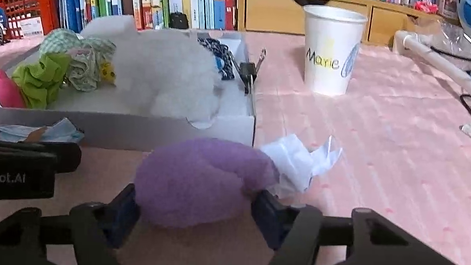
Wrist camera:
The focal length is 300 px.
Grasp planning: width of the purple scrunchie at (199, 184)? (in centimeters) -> 3.9 cm
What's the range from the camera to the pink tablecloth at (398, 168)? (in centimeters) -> 19.7 cm
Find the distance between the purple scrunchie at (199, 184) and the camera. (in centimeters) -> 12.2 cm
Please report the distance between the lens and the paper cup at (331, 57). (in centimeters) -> 28.7 cm
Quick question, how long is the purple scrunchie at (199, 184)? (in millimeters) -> 64 mm
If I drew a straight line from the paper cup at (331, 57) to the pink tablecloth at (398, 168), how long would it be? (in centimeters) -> 14.0 cm
